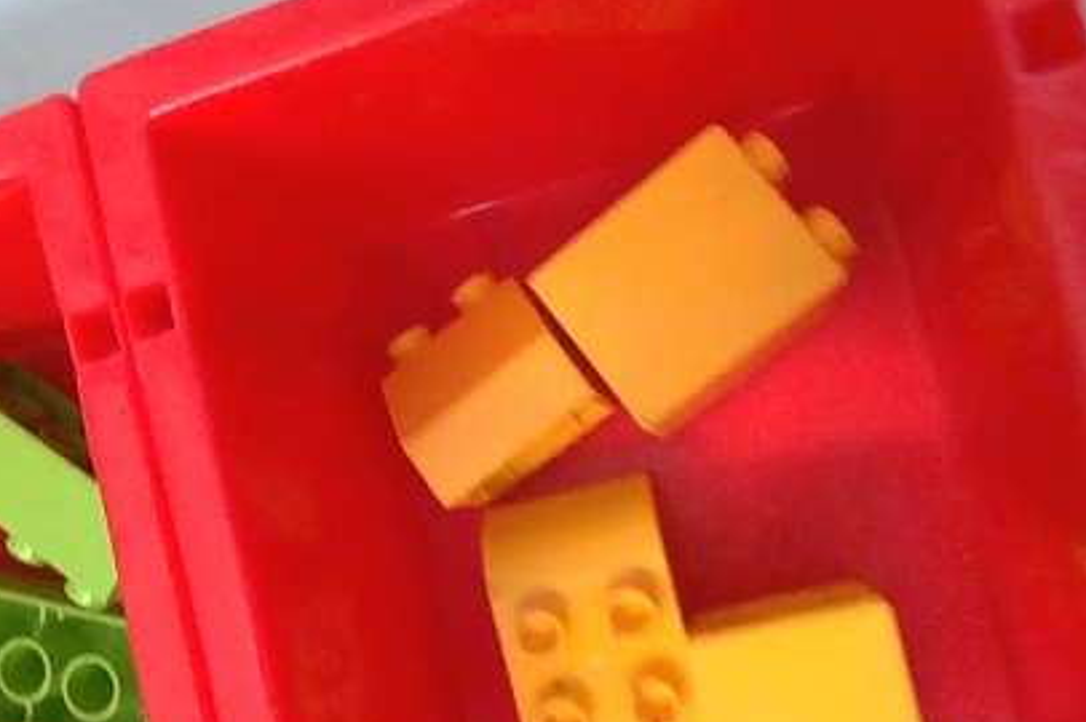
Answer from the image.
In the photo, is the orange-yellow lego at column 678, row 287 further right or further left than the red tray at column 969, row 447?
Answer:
Left
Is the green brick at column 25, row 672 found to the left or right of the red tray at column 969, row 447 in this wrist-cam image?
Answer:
Left
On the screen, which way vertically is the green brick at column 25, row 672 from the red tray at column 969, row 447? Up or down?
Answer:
Down
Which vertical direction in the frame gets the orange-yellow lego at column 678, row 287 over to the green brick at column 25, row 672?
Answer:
Down
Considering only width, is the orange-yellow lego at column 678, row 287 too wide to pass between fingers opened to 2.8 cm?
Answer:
Yes
